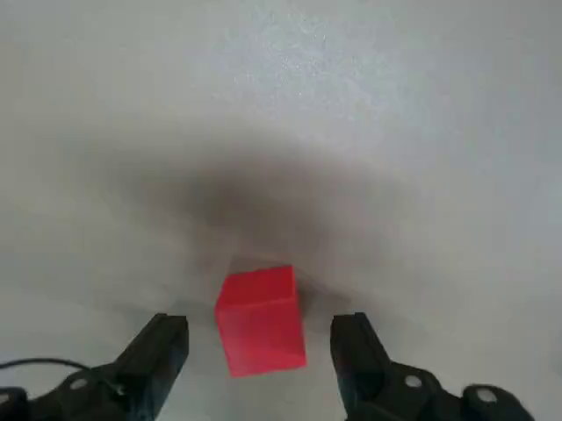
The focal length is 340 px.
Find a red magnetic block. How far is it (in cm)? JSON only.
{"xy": [261, 321], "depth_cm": 14.0}
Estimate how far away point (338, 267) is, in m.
0.172
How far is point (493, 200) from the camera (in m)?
0.164
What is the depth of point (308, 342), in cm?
18.3
